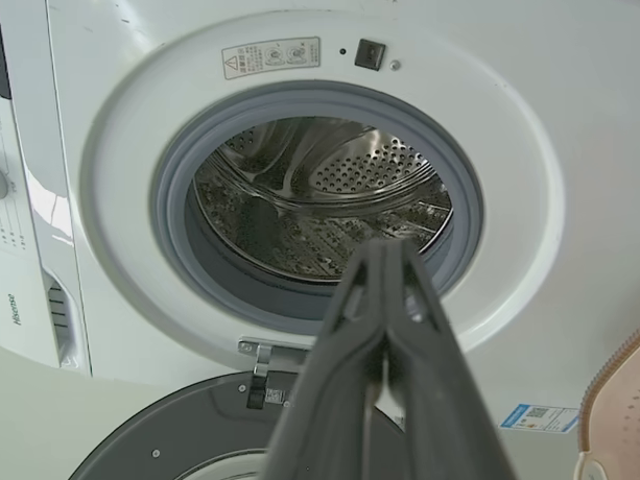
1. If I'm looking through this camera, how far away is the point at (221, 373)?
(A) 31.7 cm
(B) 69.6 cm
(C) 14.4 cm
B
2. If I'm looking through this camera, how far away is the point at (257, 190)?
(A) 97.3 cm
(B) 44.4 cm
A
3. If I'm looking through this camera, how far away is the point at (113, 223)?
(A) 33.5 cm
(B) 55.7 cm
B
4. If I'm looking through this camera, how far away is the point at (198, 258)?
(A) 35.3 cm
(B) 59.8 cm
B
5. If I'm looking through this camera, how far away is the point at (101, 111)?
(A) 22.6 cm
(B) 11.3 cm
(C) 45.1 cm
C
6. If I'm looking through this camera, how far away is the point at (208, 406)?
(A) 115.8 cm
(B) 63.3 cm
B
